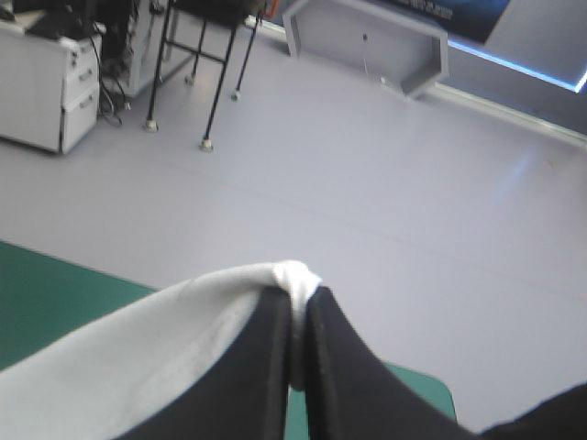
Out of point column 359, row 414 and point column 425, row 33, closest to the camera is point column 359, row 414.
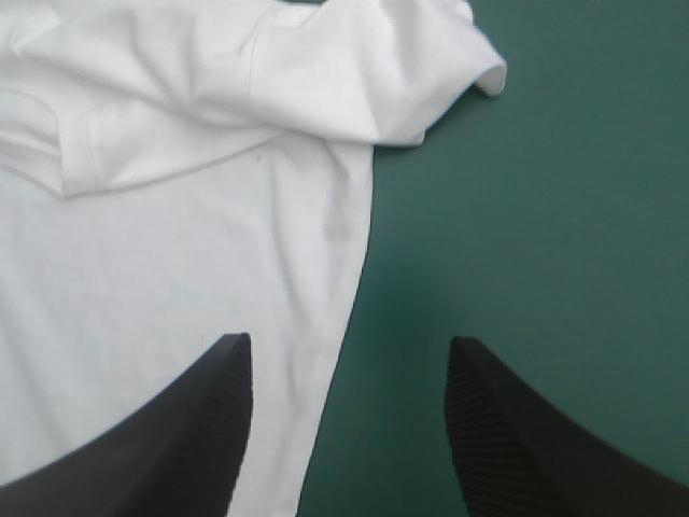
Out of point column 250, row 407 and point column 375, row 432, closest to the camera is point column 250, row 407.
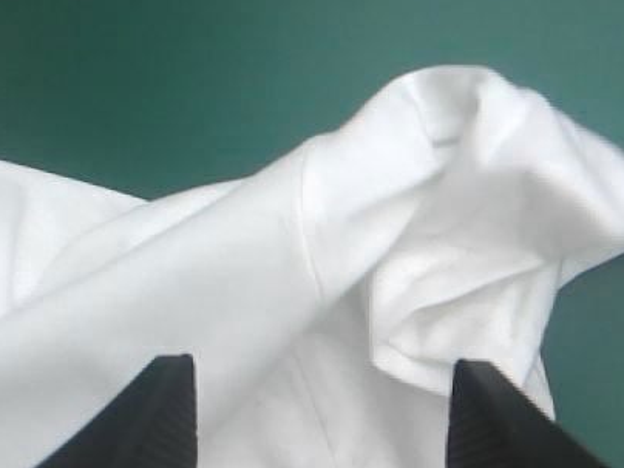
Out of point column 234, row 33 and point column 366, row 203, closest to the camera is point column 366, row 203.
